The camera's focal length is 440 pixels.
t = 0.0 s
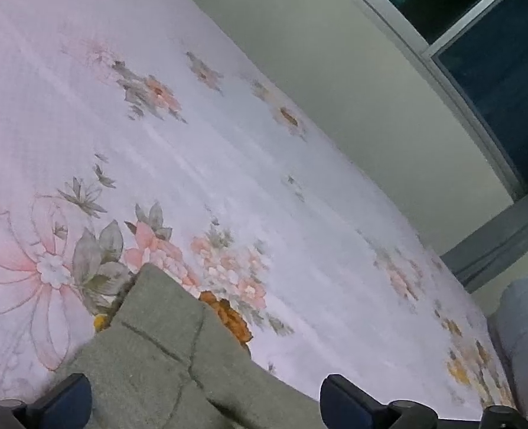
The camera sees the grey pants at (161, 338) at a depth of 24.3 cm.
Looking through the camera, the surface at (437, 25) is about 153.7 cm away.
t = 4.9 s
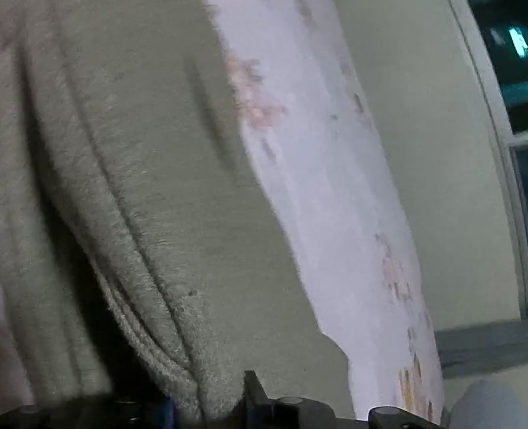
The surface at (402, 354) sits 59.1 cm from the camera.
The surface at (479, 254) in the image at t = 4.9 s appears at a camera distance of 163.7 cm.
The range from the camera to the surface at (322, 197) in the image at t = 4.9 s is 38.3 cm.
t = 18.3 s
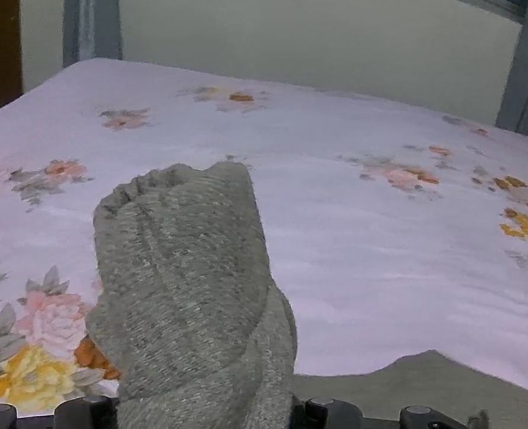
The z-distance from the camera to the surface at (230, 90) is 101.0 cm.
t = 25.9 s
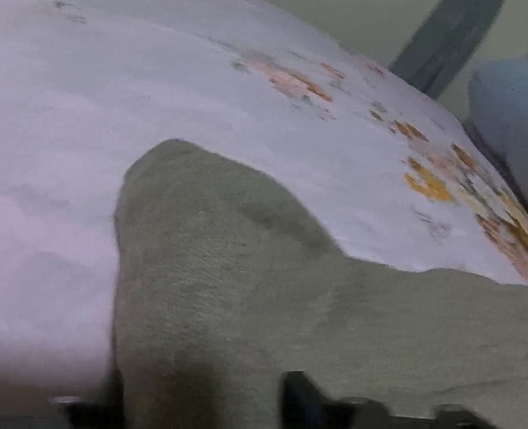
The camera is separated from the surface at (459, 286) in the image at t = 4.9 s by 169.1 cm.
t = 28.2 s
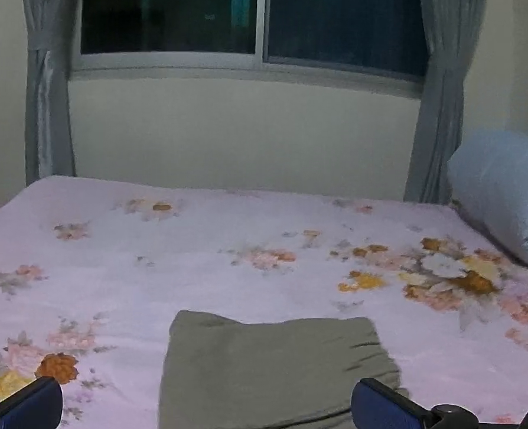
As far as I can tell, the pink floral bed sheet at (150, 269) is 84.2 cm from the camera.
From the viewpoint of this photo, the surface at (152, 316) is 67.2 cm away.
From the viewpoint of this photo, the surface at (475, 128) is 191.7 cm away.
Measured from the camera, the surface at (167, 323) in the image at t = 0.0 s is 25.4 cm away.
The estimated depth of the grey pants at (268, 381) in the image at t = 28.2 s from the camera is 49.0 cm.
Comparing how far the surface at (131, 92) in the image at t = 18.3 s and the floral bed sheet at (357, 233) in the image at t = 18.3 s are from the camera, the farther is the surface at (131, 92) in the image at t = 18.3 s.
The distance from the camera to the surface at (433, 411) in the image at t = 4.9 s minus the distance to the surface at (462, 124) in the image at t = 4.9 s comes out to -60.1 cm.
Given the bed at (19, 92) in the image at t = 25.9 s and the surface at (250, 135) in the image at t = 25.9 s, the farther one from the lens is the surface at (250, 135) in the image at t = 25.9 s.
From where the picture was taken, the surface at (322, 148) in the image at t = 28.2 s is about 190.2 cm away.
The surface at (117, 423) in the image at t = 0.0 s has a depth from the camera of 18.5 cm.
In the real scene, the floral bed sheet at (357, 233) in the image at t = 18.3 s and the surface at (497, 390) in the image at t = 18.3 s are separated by 24.2 cm, point to point.
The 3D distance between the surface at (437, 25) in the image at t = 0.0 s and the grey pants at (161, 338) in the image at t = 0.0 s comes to 170.9 cm.
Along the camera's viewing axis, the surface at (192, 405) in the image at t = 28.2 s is 44.6 cm out.
